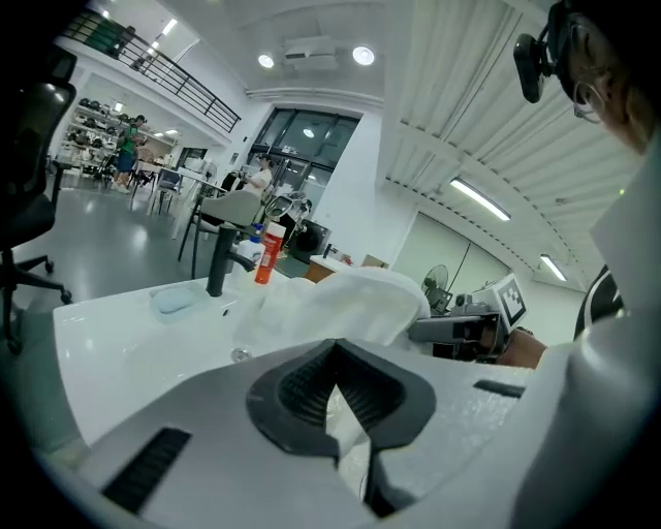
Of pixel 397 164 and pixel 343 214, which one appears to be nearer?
pixel 397 164

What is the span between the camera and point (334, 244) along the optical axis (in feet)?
13.176

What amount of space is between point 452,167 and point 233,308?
3.172 meters

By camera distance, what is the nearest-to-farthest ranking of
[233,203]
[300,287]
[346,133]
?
[300,287] → [233,203] → [346,133]

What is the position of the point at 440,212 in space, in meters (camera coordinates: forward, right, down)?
(3.423, 2.763, -1.278)

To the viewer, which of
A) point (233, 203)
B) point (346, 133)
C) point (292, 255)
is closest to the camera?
point (233, 203)

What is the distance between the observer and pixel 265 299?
1.542ft

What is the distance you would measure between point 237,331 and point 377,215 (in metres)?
3.947

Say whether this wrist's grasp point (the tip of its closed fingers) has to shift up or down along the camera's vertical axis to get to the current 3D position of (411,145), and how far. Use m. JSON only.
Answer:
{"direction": "up", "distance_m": 1.911}

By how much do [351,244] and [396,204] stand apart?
60.41 inches

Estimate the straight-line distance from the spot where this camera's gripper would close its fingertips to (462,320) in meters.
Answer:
0.147

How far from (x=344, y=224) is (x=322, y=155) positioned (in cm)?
243.5

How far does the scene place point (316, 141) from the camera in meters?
4.288

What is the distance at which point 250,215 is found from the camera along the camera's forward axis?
121.5 cm

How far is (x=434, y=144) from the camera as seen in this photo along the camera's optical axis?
159.1 centimetres

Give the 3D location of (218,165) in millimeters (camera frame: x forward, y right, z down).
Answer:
(4576, -4291, -3654)

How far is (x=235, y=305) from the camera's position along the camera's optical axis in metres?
0.373

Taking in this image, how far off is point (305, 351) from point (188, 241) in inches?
90.42

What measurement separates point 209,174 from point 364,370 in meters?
6.610

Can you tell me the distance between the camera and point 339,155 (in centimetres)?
418.0

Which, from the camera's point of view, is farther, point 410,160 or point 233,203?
point 410,160

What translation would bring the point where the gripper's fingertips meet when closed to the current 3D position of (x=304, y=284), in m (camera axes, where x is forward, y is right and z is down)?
(0.433, -0.106, 0.025)

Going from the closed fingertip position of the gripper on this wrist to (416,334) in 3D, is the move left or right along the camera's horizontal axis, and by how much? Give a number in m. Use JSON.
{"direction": "right", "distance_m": 0.094}

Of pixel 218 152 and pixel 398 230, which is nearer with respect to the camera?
pixel 398 230

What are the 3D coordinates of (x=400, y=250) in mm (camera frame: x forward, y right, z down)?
(3710, 1699, -295)

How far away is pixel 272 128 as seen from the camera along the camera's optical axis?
4568 millimetres

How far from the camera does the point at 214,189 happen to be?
5.370ft
